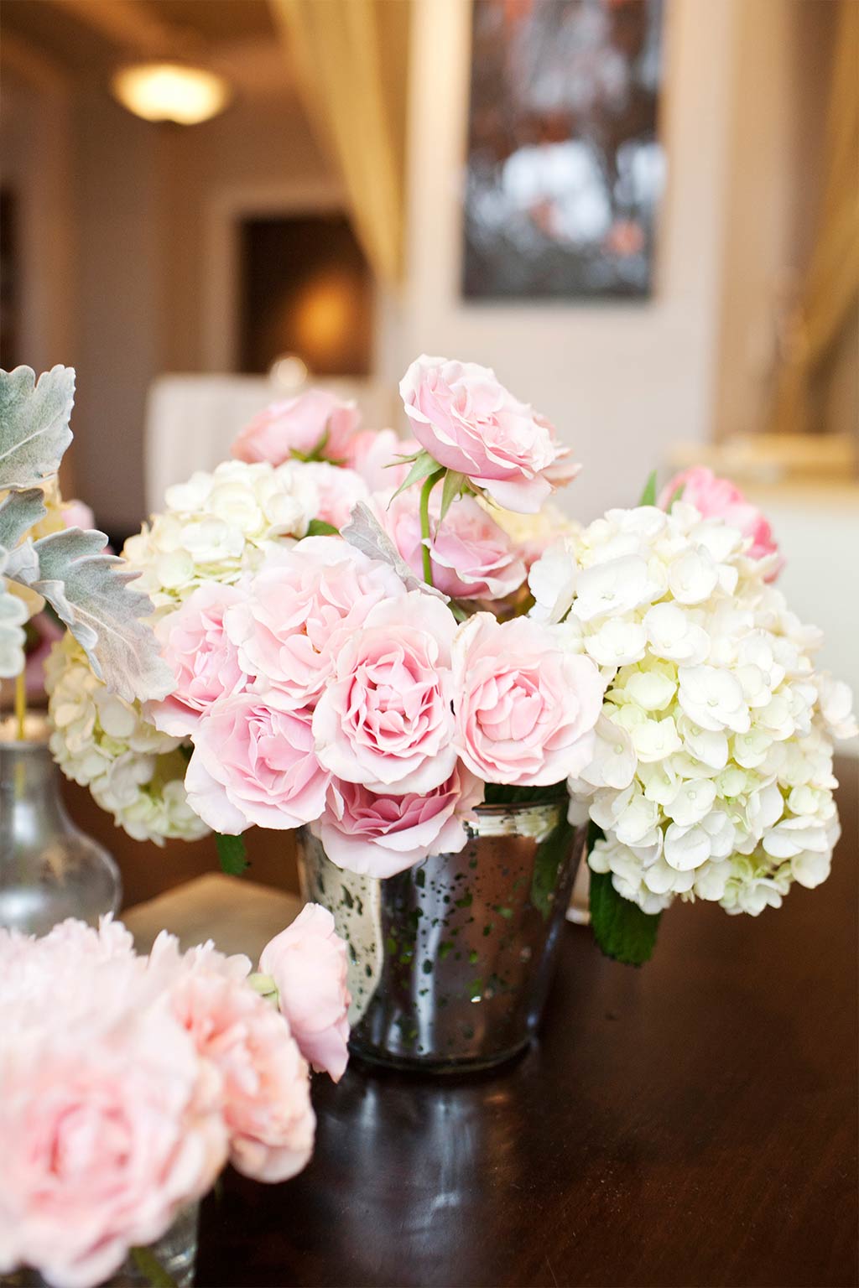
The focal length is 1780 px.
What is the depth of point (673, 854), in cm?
65.5
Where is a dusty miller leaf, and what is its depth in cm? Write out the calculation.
Position in the image: (102, 612)
Edges: (53, 532), (154, 697)
Size in pixels = √((154 - 53)² + (697 - 532)²) = 193 px
Real size ≈ 6.7 cm
Depth = focal length × real size / size in pixels = 1780 × 6.7 / 193 = 61.8 cm
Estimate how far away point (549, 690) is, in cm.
62.8
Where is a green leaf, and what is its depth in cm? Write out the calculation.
Position in the image: (620, 918)
Edges: (587, 831), (640, 965)
Size in pixels = √((640 - 587)² + (965 - 831)²) = 144 px
Real size ≈ 5.7 cm
Depth = focal length × real size / size in pixels = 1780 × 5.7 / 144 = 70.5 cm
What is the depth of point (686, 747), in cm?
64.7
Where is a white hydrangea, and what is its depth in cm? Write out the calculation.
Position in the image: (117, 751)
Edges: (48, 658), (182, 838)
Size in pixels = √((182 - 48)² + (838 - 658)²) = 224 px
Real size ≈ 9.3 cm
Depth = focal length × real size / size in pixels = 1780 × 9.3 / 224 = 73.9 cm
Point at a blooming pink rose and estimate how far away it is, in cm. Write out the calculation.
Position in the image: (252, 1072)
Edges: (202, 968), (293, 1175)
Size in pixels = √((293 - 202)² + (1175 - 968)²) = 226 px
Real size ≈ 6.6 cm
Depth = focal length × real size / size in pixels = 1780 × 6.6 / 226 = 52.0 cm
